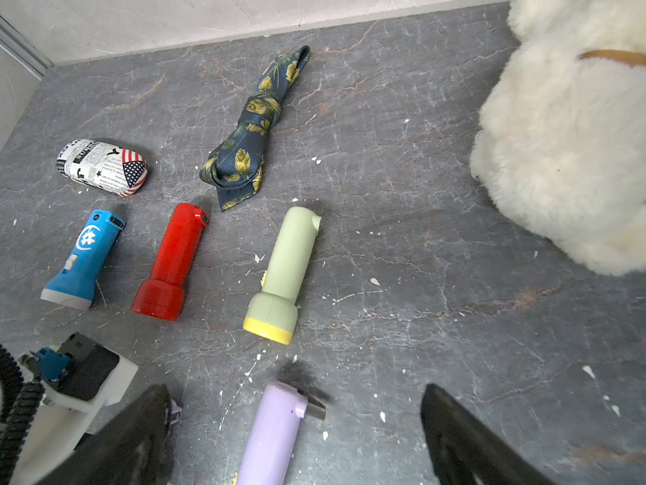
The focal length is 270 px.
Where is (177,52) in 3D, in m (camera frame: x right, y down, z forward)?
(-0.249, -0.300, 0.439)

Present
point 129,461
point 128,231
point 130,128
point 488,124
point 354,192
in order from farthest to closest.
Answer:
1. point 130,128
2. point 128,231
3. point 354,192
4. point 488,124
5. point 129,461

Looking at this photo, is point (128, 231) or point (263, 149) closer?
point (263, 149)

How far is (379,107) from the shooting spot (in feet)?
1.070

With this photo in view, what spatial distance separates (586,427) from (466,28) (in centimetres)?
38.1

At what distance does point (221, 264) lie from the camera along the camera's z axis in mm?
296

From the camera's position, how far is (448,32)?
1.125 ft

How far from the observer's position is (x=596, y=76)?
17.9 cm

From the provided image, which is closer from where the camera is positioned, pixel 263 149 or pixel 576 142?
pixel 576 142

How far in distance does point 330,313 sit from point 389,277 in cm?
6.5

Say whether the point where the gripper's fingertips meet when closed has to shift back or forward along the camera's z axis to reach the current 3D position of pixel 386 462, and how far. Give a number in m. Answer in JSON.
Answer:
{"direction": "forward", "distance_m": 0.121}

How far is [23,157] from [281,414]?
2.006 ft

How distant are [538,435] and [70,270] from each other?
0.461 meters

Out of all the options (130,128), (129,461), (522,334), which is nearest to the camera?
(129,461)

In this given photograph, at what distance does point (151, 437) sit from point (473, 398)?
23.1 cm

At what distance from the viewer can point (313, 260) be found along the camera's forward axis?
0.279m

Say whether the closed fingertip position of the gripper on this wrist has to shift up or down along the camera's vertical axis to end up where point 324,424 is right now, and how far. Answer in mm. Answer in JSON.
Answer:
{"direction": "down", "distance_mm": 93}

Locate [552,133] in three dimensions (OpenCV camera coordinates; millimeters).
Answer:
(139, -62, 179)

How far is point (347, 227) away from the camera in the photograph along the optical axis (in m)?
0.284

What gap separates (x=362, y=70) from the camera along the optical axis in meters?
0.349

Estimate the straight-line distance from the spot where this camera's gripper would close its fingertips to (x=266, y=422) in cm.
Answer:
14.4

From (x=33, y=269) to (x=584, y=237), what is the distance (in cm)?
61.0

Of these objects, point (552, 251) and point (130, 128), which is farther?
point (130, 128)

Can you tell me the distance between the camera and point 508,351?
228mm

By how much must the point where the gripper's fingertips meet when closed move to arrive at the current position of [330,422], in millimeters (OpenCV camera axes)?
(14, 91, 136)

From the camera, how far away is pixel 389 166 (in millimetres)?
298

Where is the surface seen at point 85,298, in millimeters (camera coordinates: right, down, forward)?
(-276, 61, 290)
